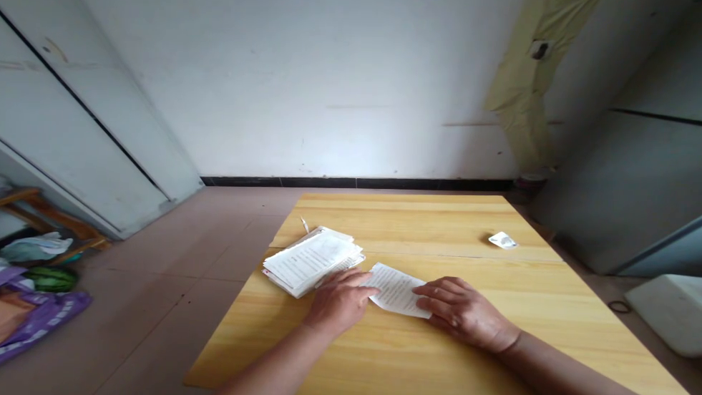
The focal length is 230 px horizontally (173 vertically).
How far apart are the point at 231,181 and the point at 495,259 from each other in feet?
6.41

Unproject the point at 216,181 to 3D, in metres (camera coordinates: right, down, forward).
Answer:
(-1.147, -0.173, 1.910)

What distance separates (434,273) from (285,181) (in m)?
1.60

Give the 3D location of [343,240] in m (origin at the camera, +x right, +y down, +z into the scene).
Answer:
(-0.016, 0.121, 0.469)

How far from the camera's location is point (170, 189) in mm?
1614

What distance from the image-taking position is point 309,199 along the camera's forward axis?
685mm

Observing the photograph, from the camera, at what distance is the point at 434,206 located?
0.63 meters

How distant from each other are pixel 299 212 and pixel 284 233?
102 millimetres

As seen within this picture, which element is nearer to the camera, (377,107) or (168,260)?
(168,260)

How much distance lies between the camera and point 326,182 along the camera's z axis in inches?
70.99

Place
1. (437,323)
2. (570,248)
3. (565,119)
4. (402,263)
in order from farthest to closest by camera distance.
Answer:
(565,119) → (570,248) → (402,263) → (437,323)

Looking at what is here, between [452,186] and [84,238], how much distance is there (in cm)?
241.0

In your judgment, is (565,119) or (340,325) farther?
(565,119)

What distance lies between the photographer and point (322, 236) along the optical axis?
487 millimetres

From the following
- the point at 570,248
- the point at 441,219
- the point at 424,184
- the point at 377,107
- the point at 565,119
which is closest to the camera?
the point at 441,219

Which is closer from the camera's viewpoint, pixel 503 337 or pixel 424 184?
pixel 503 337

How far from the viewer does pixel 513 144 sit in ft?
4.68

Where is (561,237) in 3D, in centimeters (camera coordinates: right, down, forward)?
(101.1, 25.7, 109.7)

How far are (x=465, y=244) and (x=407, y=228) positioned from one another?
0.423ft

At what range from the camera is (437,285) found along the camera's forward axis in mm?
324

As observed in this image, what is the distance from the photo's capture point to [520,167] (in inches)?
58.52

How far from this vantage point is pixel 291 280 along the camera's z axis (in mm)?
375

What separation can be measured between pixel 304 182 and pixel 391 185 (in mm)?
686
